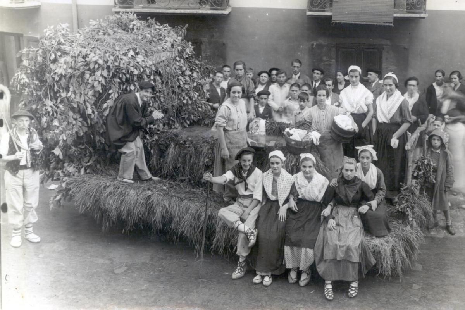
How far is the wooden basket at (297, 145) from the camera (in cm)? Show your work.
Opposite edges: (285, 142), (313, 147)
True span ≈ 36.8 cm
Span in the image = √((313 - 285)² + (147 - 142)²) = 28 px
Focal length ≈ 480 px
Distance = focal length · true span / span in the image = 480 · 36.8 / 28 = 630.9 cm
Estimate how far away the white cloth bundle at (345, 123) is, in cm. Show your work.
Opposite edges: (335, 122), (357, 125)
True span ≈ 28.8 cm
Span in the image = √((357 - 335)² + (125 - 122)²) = 22 px
Distance = focal length · true span / span in the image = 480 · 28.8 / 22 = 628.4 cm
